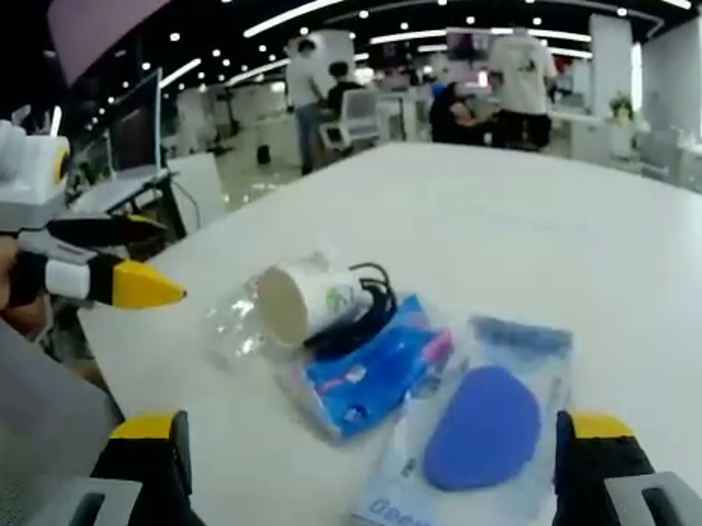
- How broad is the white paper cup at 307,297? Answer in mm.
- It measures about 64 mm.
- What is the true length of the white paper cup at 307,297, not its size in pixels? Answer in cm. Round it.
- around 9 cm
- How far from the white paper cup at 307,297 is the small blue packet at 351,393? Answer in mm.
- Best guess: 84 mm.
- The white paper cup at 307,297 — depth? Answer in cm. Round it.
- Estimated at 25 cm.
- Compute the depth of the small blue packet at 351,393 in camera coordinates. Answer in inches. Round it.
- About 9 in.
